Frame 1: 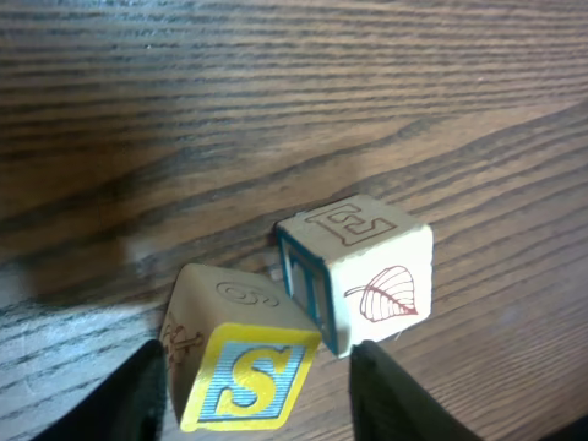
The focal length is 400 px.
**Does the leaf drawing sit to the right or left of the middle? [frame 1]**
right

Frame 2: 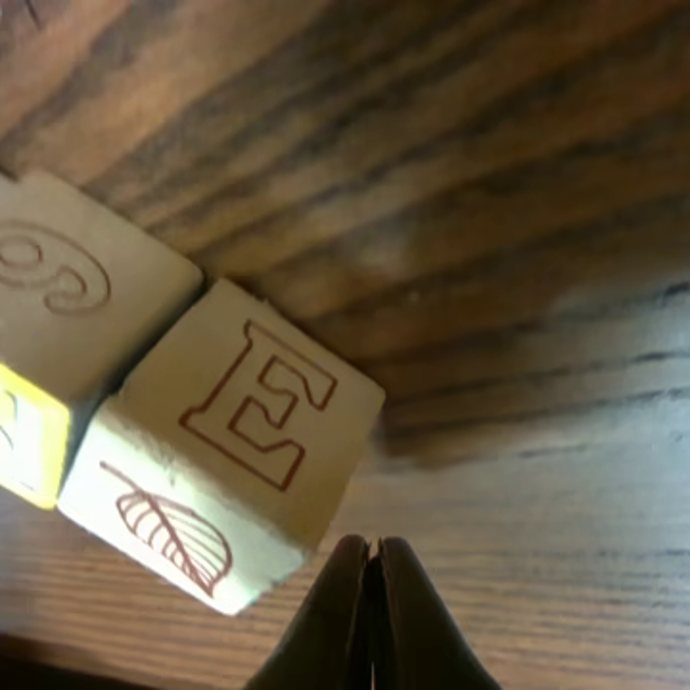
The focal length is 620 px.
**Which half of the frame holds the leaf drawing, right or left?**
left

